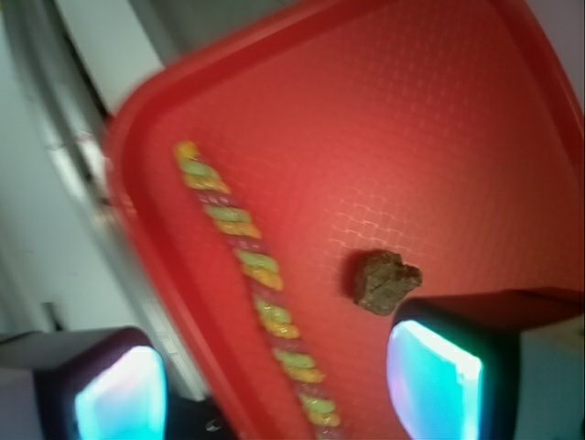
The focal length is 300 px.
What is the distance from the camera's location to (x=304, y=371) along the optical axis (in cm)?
17.7

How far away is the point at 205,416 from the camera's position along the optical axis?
0.177 meters

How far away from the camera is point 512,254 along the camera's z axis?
0.193 meters

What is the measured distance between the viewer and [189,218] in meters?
0.181

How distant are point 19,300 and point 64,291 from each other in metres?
0.034

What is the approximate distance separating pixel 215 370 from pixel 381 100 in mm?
191

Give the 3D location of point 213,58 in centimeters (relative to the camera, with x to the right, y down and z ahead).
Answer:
(-3.6, -9.3, 16.5)

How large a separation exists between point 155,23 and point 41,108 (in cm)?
8.8

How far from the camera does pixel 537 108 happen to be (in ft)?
0.618

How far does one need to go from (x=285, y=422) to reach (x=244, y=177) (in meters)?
0.157

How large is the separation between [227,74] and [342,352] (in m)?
0.184

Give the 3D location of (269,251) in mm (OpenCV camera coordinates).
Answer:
(-5, 16, 184)

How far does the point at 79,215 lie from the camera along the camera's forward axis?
0.180m

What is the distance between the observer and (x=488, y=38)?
0.184 meters

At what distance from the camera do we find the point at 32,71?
0.173m

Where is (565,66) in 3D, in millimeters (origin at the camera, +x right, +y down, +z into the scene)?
(202, -111, 184)

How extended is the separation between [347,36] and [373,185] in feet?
0.306

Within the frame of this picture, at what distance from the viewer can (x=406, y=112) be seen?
18.4cm
